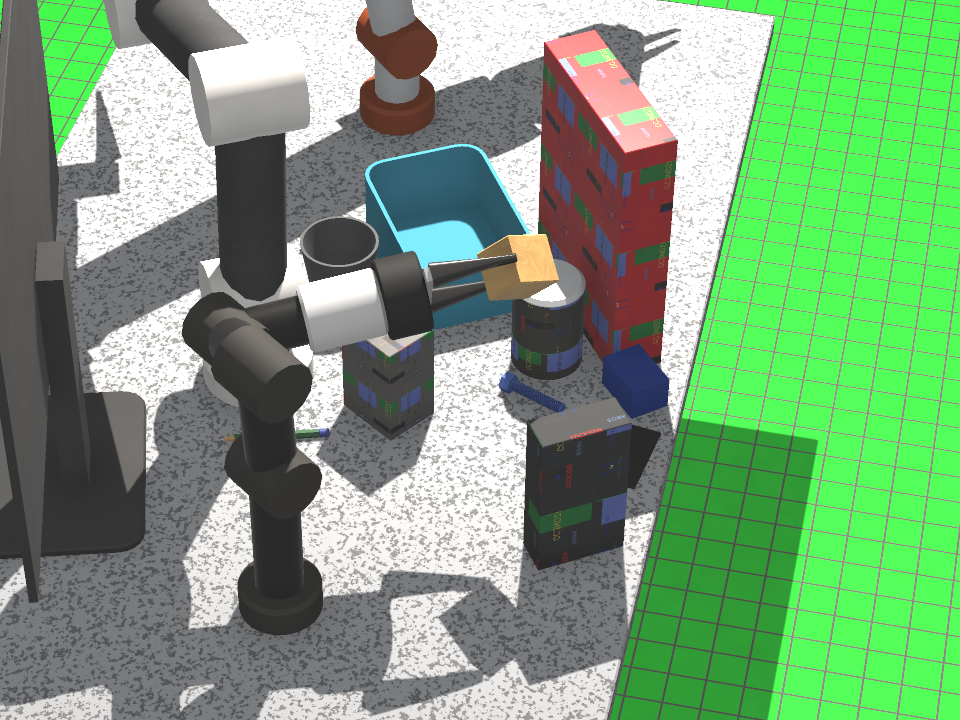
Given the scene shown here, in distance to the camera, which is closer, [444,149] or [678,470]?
[444,149]

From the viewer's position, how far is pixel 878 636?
11.077ft

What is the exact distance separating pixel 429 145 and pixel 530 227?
0.601ft

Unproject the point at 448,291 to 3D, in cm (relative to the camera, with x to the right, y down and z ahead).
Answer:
(-3.0, -6.4, 248.7)

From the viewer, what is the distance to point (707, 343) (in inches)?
148.83

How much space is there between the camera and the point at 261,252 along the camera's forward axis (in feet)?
8.42

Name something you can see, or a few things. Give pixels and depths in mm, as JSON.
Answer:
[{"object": "block", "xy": [635, 381], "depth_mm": 2675}, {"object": "box", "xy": [607, 191], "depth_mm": 2607}]

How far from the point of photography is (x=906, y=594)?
3430 mm

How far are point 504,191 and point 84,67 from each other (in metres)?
1.60

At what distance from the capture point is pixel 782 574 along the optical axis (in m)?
3.45

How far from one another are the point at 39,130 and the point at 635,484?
0.68 meters

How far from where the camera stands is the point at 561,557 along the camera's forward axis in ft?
8.31

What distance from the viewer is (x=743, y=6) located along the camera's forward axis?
439.1cm

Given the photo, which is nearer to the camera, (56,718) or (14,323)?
(14,323)

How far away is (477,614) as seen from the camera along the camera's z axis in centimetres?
249.3

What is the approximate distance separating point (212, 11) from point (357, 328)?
37.1cm

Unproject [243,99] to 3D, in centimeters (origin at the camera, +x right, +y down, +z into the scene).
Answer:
(-21.5, -23.7, 240.2)

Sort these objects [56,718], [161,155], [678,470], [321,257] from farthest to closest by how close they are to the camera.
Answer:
1. [678,470]
2. [161,155]
3. [321,257]
4. [56,718]
